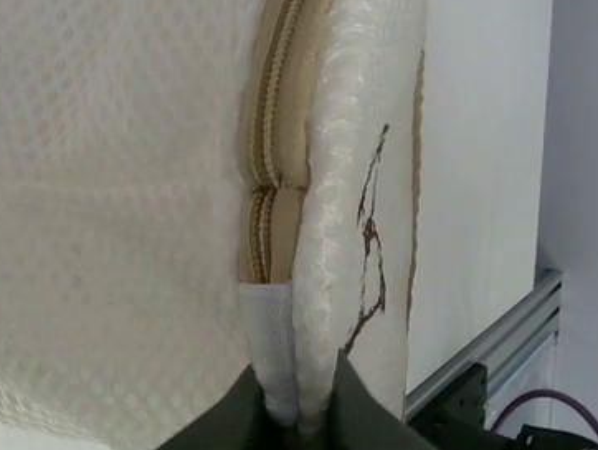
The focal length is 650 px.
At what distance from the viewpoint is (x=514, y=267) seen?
0.592 metres

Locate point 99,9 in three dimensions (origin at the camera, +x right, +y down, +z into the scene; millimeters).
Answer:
(-48, -52, 161)

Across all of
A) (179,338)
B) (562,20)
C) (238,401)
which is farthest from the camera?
(562,20)

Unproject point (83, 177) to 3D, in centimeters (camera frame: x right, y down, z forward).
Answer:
(-5.3, -1.1, 16.0)

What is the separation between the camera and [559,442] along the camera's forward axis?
0.407m

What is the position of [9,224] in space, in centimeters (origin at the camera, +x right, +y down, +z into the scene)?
(-7.4, 0.0, 16.6)

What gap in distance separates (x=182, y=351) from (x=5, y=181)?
6.5 cm

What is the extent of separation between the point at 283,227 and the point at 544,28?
20.28 inches

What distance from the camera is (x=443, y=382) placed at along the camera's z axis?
19.93 inches

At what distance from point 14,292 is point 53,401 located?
0.099 feet

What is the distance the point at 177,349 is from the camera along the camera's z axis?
152 mm

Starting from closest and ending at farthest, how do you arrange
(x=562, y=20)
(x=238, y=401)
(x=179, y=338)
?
(x=238, y=401) → (x=179, y=338) → (x=562, y=20)

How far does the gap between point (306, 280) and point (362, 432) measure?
29 millimetres

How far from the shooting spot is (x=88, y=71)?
0.162 m

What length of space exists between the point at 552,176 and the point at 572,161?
0.083ft

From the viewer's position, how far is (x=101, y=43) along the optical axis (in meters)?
0.160

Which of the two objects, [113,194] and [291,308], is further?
[113,194]

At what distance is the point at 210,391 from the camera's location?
14.7cm

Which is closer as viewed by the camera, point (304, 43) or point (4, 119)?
point (304, 43)

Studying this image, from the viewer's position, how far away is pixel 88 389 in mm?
160

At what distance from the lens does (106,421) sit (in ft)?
0.531

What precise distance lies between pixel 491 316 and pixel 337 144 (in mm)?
489
